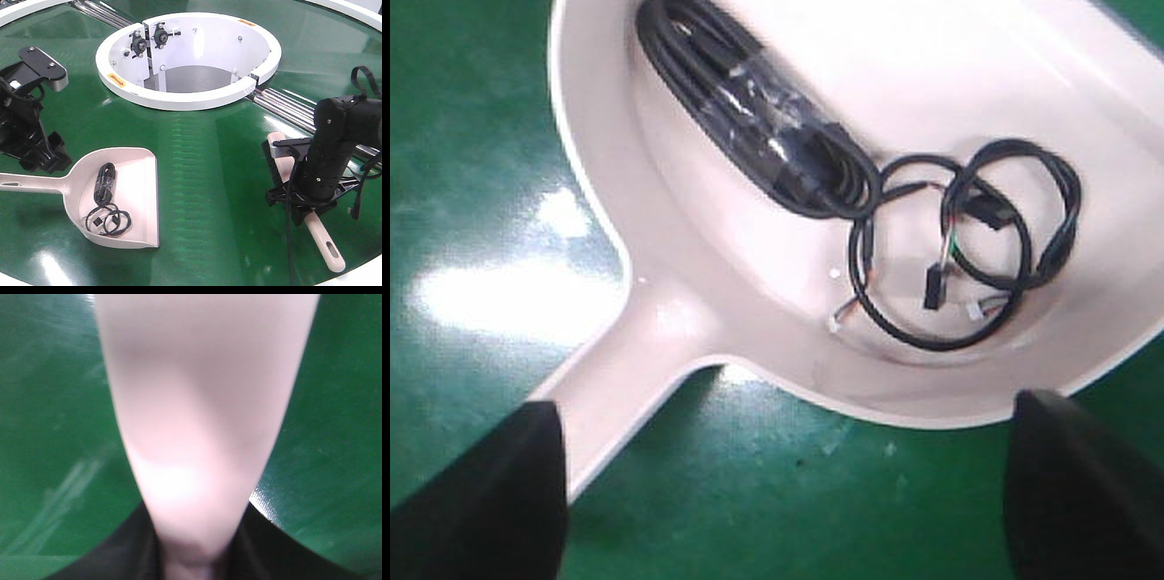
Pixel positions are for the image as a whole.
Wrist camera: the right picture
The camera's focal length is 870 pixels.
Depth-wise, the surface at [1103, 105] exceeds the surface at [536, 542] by 0.187 metres.
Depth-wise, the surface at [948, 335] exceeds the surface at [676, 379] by 0.043 metres.
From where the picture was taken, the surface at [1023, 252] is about 0.295 metres away.
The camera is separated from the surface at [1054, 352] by 0.276 metres.
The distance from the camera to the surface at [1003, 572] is 0.310 metres.
